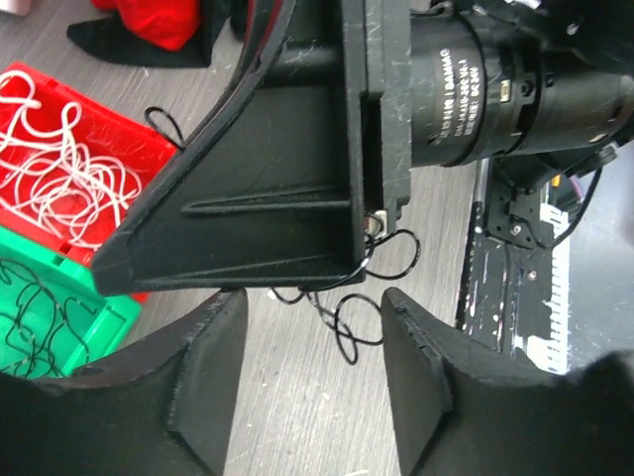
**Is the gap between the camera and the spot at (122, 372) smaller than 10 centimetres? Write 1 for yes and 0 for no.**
1

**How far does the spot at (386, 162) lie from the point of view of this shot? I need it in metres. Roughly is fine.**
0.13 metres

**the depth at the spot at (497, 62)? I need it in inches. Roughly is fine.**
6 inches

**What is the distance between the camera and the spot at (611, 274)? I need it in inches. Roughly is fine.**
20 inches

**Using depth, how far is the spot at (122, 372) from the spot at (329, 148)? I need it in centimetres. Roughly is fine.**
8 centimetres

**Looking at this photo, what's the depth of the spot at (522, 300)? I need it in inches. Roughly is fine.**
19 inches

